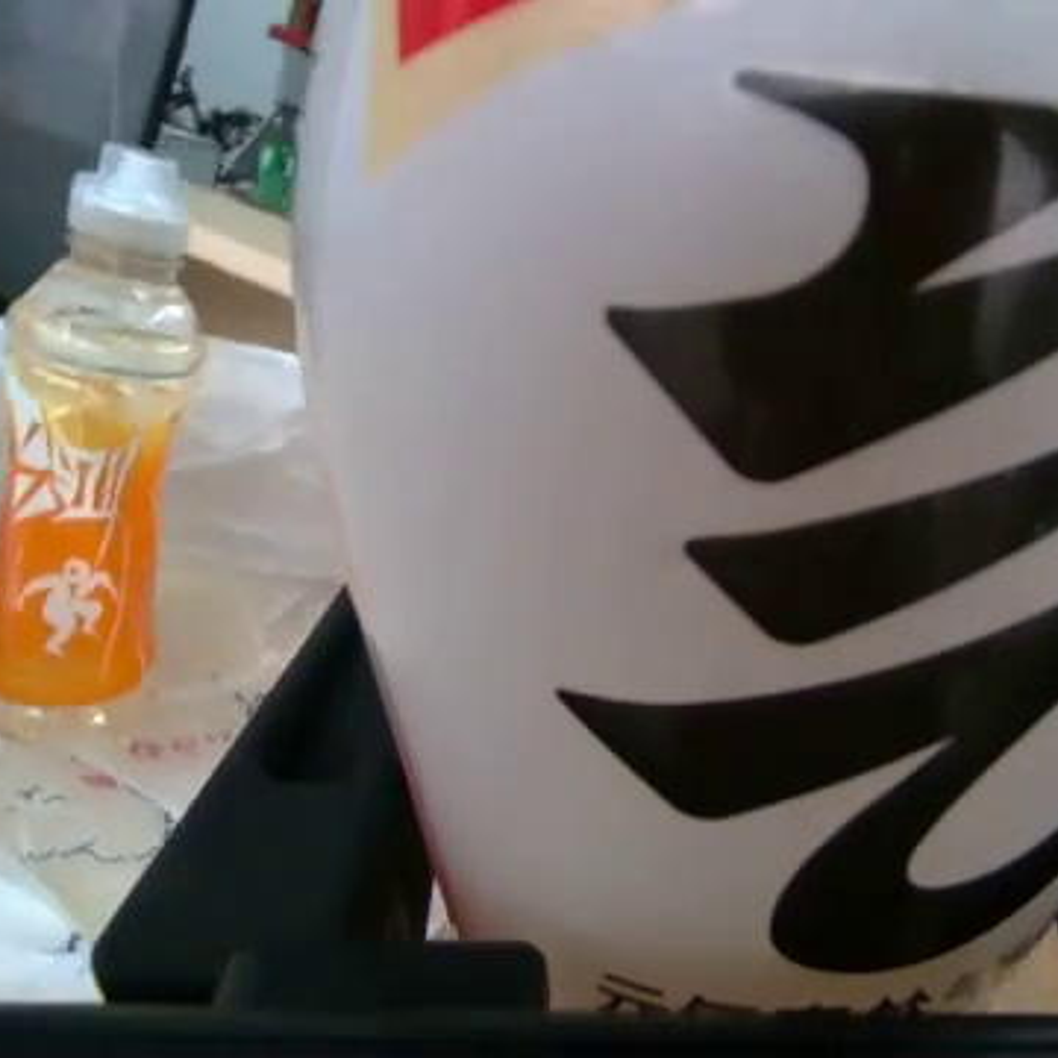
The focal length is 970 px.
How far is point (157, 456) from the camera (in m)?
0.379
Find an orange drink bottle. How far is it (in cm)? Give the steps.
Pixel: (86, 486)
Edge pixels: (63, 718), (125, 160)
Apparent span = √((125 − 63)² + (718 − 160)²) = 561 px
True span ≈ 21.9 cm
Depth = focal length × true span / apparent span = 970 × 21.9 / 561 = 37.9 cm
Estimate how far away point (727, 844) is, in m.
0.067
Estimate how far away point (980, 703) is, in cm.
6.1
